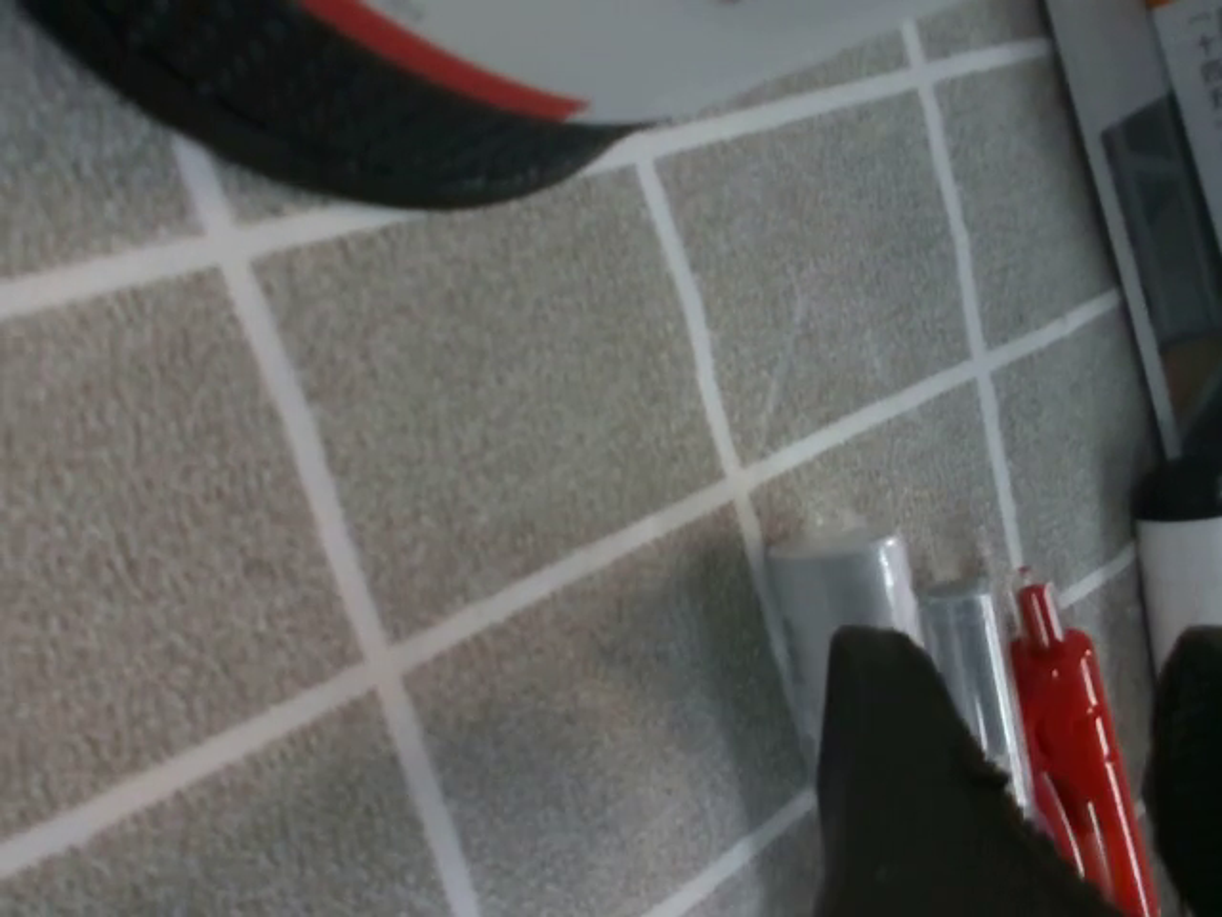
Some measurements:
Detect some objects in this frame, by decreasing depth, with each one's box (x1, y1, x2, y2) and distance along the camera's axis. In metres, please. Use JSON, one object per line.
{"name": "white cylinder", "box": [1138, 518, 1222, 671], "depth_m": 0.174}
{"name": "red pen", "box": [1010, 567, 1159, 917], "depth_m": 0.152}
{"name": "silver metal tube", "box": [920, 581, 1031, 810], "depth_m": 0.146}
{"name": "silver metal tube", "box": [768, 529, 922, 774], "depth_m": 0.128}

